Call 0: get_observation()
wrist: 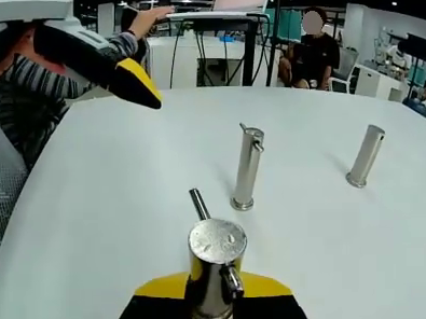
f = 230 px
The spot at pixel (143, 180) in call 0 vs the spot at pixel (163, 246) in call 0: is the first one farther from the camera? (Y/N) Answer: Y
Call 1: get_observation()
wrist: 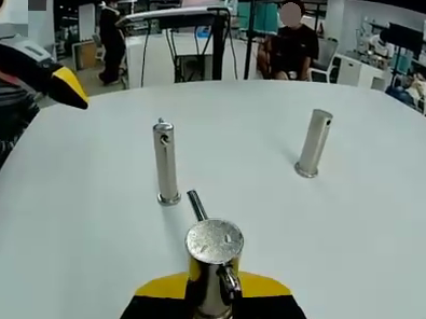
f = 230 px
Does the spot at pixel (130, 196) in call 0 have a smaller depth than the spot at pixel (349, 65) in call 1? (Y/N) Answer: Y
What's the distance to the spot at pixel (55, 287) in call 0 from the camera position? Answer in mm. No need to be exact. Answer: 99 mm
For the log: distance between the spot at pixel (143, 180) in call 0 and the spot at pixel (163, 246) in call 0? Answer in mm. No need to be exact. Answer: 75 mm
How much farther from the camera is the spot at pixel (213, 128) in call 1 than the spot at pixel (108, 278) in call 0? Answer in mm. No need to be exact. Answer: 177 mm
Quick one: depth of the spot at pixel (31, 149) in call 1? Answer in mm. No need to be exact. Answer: 234 mm
